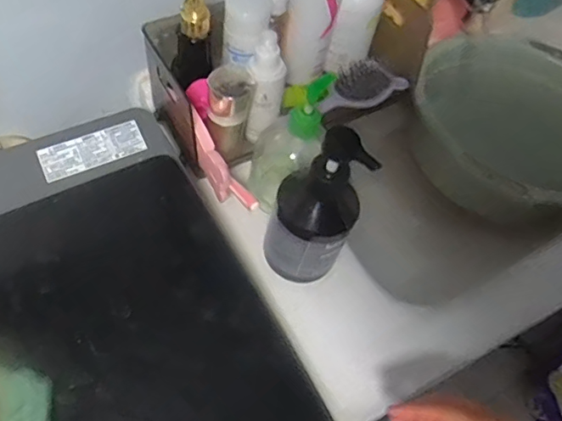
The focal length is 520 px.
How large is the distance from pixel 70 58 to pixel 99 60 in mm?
35

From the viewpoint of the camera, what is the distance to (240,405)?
1.434ft

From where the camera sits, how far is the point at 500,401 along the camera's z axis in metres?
1.321

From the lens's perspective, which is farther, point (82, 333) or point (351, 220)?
point (351, 220)

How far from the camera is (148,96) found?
2.131ft

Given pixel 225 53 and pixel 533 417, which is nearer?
pixel 225 53

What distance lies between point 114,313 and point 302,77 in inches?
14.76

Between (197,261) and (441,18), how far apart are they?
0.535 meters

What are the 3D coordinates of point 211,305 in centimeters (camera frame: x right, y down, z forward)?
(-6.3, 8.5, 46.4)

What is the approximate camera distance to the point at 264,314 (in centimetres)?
47.6

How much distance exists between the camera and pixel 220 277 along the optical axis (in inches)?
18.83

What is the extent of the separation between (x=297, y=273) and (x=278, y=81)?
0.204 metres

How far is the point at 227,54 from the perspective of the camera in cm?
57.5

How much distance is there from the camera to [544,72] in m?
0.798

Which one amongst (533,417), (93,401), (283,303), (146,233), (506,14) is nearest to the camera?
(93,401)

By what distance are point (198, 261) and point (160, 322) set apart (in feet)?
0.211

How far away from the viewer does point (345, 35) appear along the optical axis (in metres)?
0.650

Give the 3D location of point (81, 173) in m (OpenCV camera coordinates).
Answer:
(-0.208, -0.038, 0.517)

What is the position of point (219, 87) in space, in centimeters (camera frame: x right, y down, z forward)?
(-6.3, -12.4, 51.2)

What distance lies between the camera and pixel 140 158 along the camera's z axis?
1.761 ft

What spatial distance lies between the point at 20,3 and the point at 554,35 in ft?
2.588

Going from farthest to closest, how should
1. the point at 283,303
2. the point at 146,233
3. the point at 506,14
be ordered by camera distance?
the point at 506,14, the point at 283,303, the point at 146,233

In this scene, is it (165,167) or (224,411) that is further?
(165,167)
